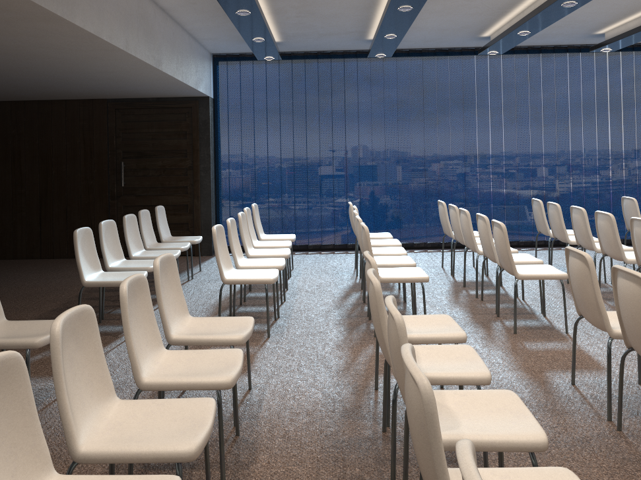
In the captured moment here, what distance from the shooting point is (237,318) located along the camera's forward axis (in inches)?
146

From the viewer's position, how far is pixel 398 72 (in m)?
8.77

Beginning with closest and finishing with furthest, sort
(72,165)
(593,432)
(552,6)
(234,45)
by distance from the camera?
(593,432) < (552,6) < (234,45) < (72,165)

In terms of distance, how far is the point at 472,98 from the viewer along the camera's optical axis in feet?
29.1

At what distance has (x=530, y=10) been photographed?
628cm

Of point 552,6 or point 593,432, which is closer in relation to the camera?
point 593,432

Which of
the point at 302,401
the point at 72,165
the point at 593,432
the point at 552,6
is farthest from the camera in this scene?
the point at 72,165

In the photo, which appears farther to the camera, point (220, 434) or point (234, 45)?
point (234, 45)

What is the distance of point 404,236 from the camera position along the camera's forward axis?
9147 millimetres

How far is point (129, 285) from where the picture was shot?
9.20ft

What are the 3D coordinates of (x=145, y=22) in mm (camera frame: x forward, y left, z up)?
(5508, 1749, 2156)

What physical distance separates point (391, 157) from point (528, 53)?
2.68 m

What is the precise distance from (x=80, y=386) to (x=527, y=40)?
797cm

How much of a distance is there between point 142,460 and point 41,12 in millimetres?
2956

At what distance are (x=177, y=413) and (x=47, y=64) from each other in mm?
4554

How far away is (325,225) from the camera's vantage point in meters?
9.14

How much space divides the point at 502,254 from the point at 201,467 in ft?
10.1

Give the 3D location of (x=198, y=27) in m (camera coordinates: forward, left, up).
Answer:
(6.97, 1.54, 2.66)

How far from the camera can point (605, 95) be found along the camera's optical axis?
8833mm

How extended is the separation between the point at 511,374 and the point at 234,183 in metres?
5.95

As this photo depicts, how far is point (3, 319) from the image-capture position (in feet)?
12.2

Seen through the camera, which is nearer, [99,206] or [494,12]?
[494,12]

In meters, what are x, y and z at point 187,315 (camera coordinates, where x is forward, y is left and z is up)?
(3.72, 0.83, -0.46)
